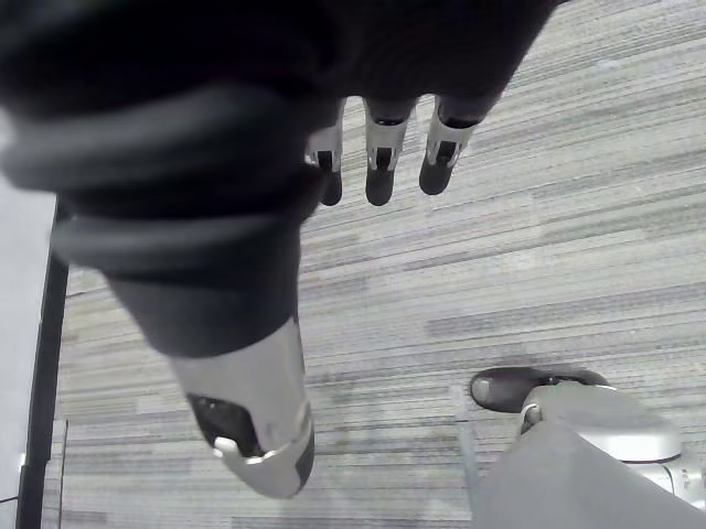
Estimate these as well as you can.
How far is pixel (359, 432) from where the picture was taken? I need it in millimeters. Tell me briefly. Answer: Pixel (359, 432) appears at a camera distance of 613 mm.
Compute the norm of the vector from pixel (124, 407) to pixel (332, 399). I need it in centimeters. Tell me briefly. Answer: Straight-line distance, pixel (124, 407) to pixel (332, 399): 57 cm.
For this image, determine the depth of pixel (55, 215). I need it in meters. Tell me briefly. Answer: The distance from the camera to pixel (55, 215) is 0.92 m.
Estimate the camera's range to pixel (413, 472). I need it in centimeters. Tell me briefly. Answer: From the lens, pixel (413, 472) is about 57 cm away.
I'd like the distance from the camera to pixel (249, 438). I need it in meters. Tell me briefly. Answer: Relative to the camera, pixel (249, 438) sits at a depth of 0.07 m.
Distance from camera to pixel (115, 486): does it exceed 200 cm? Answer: no
